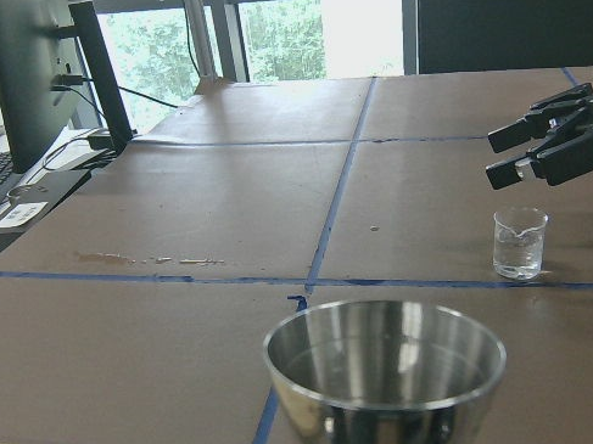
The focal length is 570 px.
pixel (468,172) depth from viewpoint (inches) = 30.6
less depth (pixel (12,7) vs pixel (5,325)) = pixel (5,325)
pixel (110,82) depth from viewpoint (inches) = 42.1
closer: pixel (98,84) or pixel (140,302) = pixel (140,302)
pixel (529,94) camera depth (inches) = 41.2
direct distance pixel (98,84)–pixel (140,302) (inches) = 24.1
